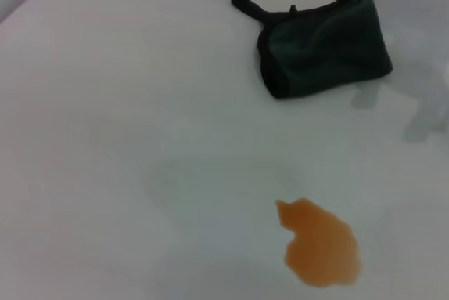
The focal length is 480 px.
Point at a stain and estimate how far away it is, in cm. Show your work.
Position in the image: (322, 252)
Edges: (287, 246), (353, 236)
Span in the image = sqrt((353 - 287)^2 + (246 - 236)^2) = 67 px
Actual span: about 4.5 cm
Depth = focal length * actual span / span in the image = 480 * 4.5 / 67 = 32.2 cm
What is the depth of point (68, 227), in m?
0.298
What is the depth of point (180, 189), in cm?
32.2
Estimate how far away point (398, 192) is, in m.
0.335
